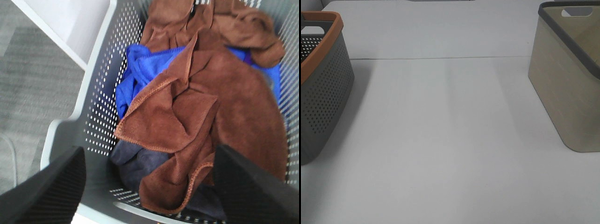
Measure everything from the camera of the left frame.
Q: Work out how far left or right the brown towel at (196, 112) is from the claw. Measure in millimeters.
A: 62 millimeters to the right.
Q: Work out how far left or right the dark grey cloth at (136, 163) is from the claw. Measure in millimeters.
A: 16 millimeters to the left.
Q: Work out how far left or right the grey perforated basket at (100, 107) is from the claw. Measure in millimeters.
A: 68 millimeters to the left.
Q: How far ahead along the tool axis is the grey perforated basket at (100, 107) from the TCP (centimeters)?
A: 21 centimeters.
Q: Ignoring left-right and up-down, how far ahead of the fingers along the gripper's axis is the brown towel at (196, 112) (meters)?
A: 0.16 meters.
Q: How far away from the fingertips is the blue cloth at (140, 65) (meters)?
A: 0.26 meters.
